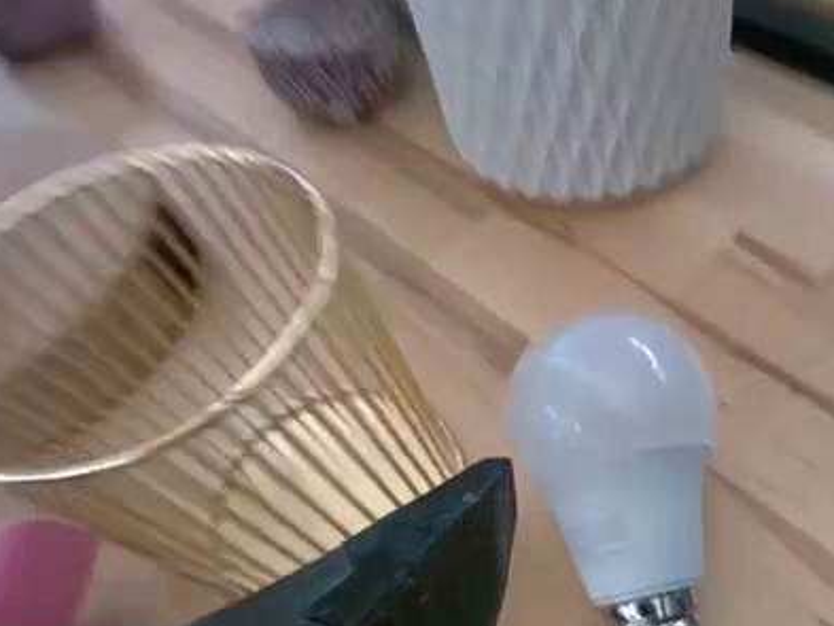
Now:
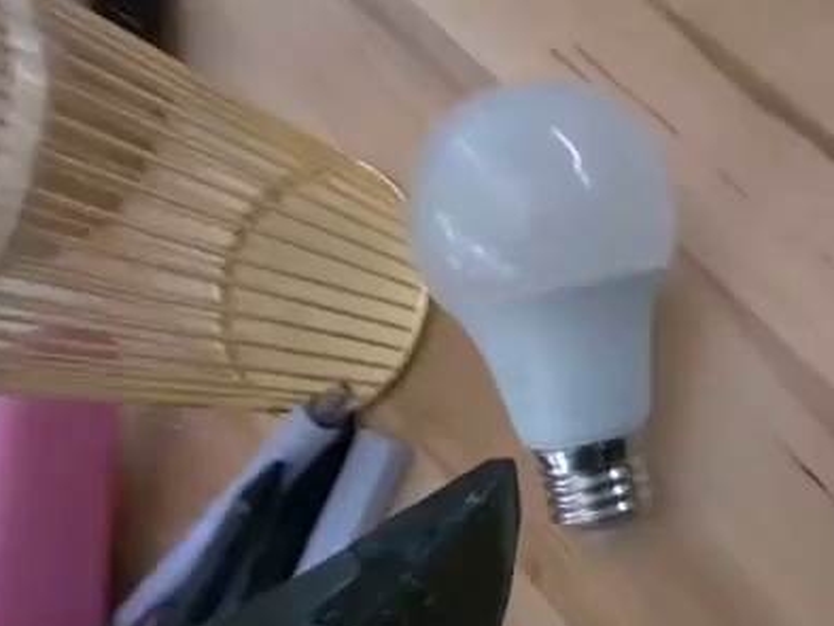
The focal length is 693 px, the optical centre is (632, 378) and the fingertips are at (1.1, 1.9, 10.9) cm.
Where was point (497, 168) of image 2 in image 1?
[588, 368]
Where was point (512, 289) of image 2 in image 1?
[597, 454]
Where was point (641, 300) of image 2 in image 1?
[694, 474]
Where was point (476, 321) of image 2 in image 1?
[565, 486]
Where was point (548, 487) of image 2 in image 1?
out of view
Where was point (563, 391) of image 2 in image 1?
[634, 543]
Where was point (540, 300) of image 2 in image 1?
[617, 463]
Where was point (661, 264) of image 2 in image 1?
[707, 443]
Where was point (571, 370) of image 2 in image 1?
[641, 524]
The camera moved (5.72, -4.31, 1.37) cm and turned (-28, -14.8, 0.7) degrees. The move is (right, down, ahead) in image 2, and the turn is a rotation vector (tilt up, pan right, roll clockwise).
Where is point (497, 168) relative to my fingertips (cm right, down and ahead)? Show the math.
In image 1: (588, 368)
Lens distortion: small
Corrected for the turn = (588, 368) rotated by (28, 14.8, -0.7) degrees = (777, -10)
Disparity in x = 777 - 497 = 280 px
Pixels from centre = 777 - 632 = 145 px
Depth = (focal length * move right - pixels from centre * move ahead) / disparity = (693 * 5.72 - 145 * 1.37) / 280 = (3963.96 - 198.65) / 280 = 3765.31 / 280 = 13.4 cm
Right of the camera = (x - centre x) * depth / focal length = (497 - 632) * 13.4 / 693 = -2.6 cm
Down from the camera = (y - centre y) * depth / focal length = (168 - 378) * 13.4 / 693 = -4.1 cm
From the fingertips = (right, down, depth) - fingertips = (-2.6, -4.1, 13.4) - (1.1, 1.9, 10.9) = (-3.7, -6.0, 2.5) cm
Between the fingers? no
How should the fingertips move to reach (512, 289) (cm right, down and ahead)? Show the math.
In image 1: (597, 454)
Lens distortion: small
Corrected for the turn = (597, 454) rotated by (28, 14.8, -0.7) degrees = (785, 97)
Disparity in x = 785 - 512 = 273 px
Pixels from centre = 785 - 632 = 153 px
Depth = (focal length * move right - pixels from centre * move ahead) / disparity = (693 * 5.72 - 153 * 1.37) / 273 = (3963.96 - 209.61) / 273 = 3754.35 / 273 = 13.8 cm
Right of the camera = (x - centre x) * depth / focal length = (512 - 632) * 13.8 / 693 = -2.4 cm
Down from the camera = (y - centre y) * depth / focal length = (289 - 378) * 13.8 / 693 = -1.8 cm
From the fingertips = (right, down, depth) - fingertips = (-2.4, -1.8, 13.8) - (1.1, 1.9, 10.9) = (-3.5, -3.7, 2.9) cm
Between the fingers? no
